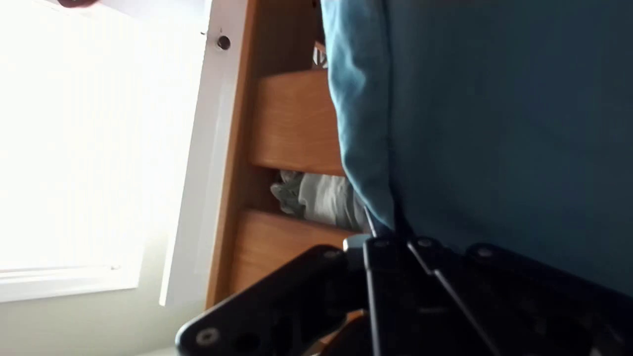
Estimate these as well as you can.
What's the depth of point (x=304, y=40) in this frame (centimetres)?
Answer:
Approximately 57.2 cm
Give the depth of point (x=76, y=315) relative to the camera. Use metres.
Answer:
Approximately 1.798 m
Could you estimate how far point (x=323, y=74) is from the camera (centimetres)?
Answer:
Approximately 45.7 cm
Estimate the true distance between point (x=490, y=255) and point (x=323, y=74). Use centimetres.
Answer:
Approximately 37.8 cm
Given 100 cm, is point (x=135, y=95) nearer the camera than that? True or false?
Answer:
False
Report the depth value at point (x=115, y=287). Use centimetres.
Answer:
Approximately 186.9 cm
